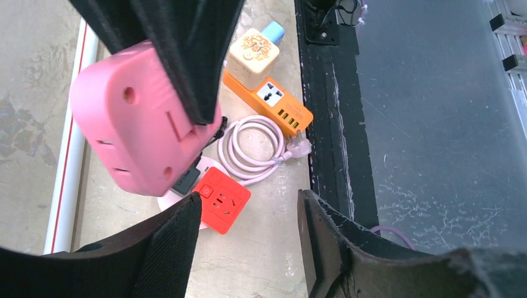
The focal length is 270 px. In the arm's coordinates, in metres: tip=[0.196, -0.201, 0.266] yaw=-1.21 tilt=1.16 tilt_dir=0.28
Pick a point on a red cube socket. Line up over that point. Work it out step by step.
Red cube socket: pixel (225, 195)
Where the gripper would land: (231, 216)
Error right in the picture ≈ -0.008 m
Error up in the picture ≈ 0.023 m
Picture right, in the arm's axes = (cos(yaw), sin(yaw)) = (cos(-1.21), sin(-1.21)) = (0.353, -0.936)
Picture up, in the arm's axes = (-sin(yaw), cos(yaw)) = (0.936, 0.353)
Move = error right × picture right + error up × picture up = -0.008 × (0.353, -0.936) + 0.023 × (0.936, 0.353) = (0.019, 0.016) m
New position = tip + move = (0.196, -0.201) + (0.019, 0.016) = (0.215, -0.185) m
Length of the move = √(0.019² + 0.016²) = 0.025 m
Lined up to begin with (within 0.02 m)? 0.025 ≥ 0.02, so no
